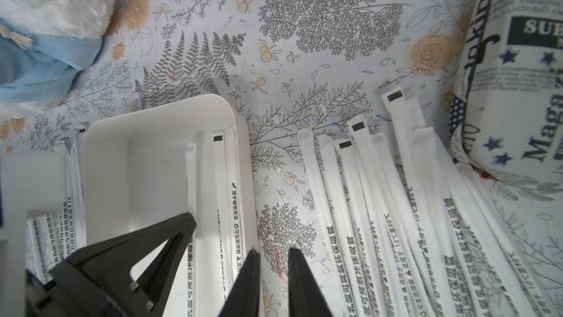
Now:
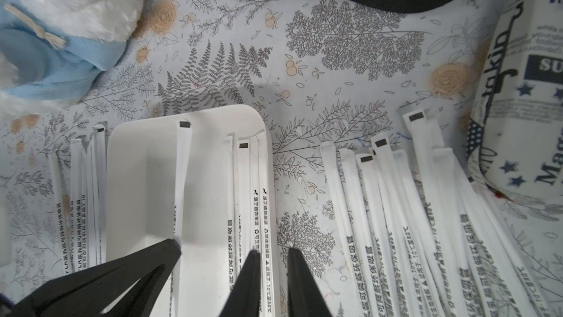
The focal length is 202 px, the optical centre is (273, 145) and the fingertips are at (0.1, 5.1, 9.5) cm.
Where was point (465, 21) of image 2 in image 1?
out of view
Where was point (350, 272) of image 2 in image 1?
[332, 264]
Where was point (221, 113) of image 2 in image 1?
[192, 105]
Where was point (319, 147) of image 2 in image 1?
[297, 135]
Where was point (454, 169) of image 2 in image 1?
[436, 150]
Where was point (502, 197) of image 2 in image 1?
[489, 178]
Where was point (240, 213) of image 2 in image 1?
[219, 207]
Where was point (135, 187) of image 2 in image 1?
[116, 186]
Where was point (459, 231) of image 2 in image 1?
[443, 216]
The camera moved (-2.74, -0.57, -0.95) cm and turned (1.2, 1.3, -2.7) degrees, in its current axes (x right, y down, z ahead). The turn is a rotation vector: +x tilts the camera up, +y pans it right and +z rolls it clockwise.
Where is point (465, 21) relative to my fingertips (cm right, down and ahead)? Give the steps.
In image 1: out of view, so can't triangulate
Estimated depth ≈ 17.3 cm
Right of the camera ≈ 16.6 cm
Down from the camera ≈ -10.0 cm
Offset = (right, down, depth) - fingertips = (16.6, -10.0, 17.3) - (0.1, 5.1, 9.5) = (16.5, -15.1, 7.8) cm
Between the fingers? no
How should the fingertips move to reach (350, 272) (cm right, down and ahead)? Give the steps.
In image 1: (332, 264)
Lens distortion: small
Without the rotation = (332, 264) rotated by (-1.2, -1.3, 2.7) degrees = (322, 272)
Parallax in x = 322 - 350 = -28 px
Pixels from centre = 322 - 273 = 49 px
Depth = (focal length * move right - pixels from centre * move ahead) / parallax = (202 * (-2.74) - 49 * (-0.95)) / (-28) = (-553.48 - (-46.55)) / (-28) = -506.93 / (-28) = 18.1 cm
Right of the camera ≈ 6.9 cm
Down from the camera ≈ 10.6 cm
Offset = (right, down, depth) - fingertips = (6.9, 10.6, 18.1) - (0.1, 5.1, 9.5) = (6.8, 5.5, 8.6) cm
Between the fingers? no
